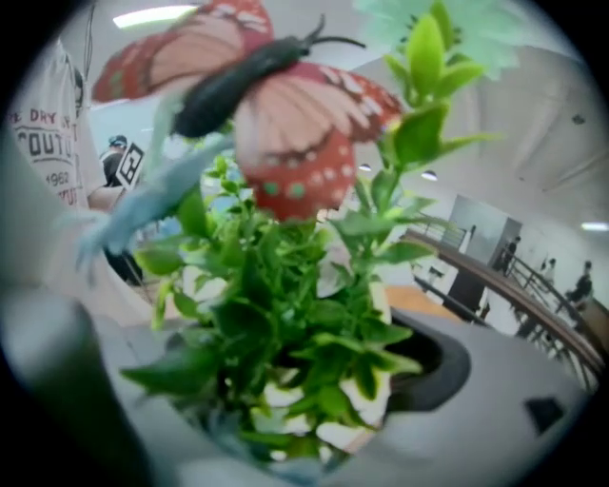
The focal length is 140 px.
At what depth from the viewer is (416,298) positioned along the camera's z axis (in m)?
0.519

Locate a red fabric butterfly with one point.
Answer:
(277, 96)

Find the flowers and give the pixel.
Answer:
(305, 313)

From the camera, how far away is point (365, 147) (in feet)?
18.602
